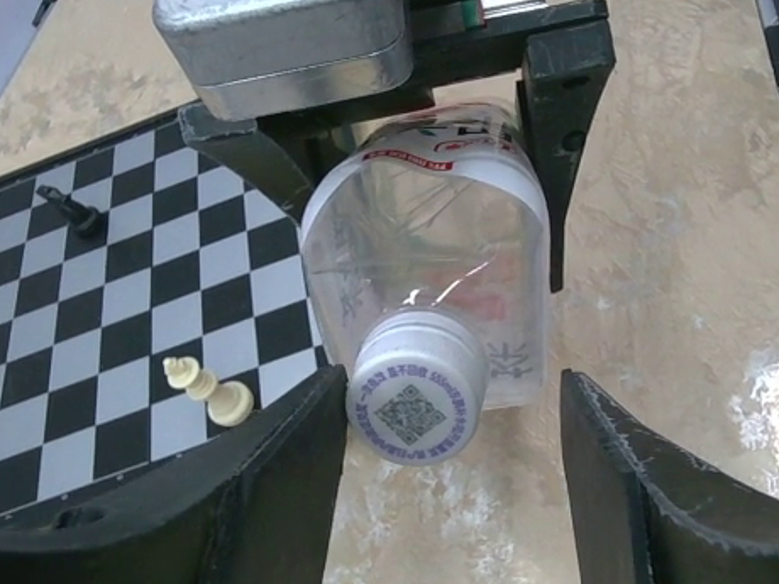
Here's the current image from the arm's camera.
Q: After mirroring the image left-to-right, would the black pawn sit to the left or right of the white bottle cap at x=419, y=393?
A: right
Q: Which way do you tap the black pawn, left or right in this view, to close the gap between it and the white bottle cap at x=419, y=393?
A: right
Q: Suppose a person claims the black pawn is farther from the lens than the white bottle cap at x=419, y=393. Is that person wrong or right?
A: right
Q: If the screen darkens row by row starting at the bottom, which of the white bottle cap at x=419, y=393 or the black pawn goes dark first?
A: the white bottle cap
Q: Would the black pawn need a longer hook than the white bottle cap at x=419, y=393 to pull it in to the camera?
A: yes
